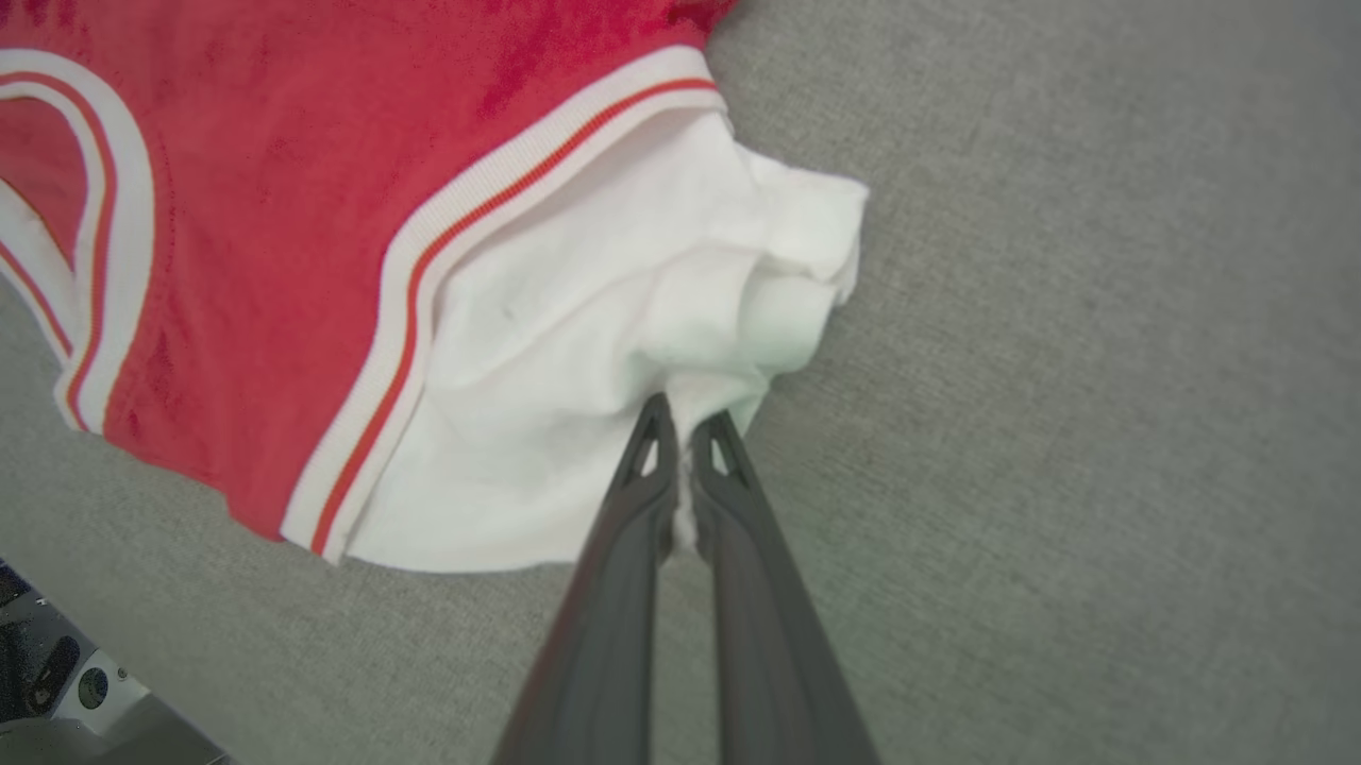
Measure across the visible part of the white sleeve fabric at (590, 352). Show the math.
Actual size ≈ 14.4 cm
Edges: (355, 534), (823, 174)
Size in pixels = √((823 − 355)² + (534 − 174)²) = 590 px
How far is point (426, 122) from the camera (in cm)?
12.9
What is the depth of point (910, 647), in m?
0.124
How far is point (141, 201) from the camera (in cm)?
13.6
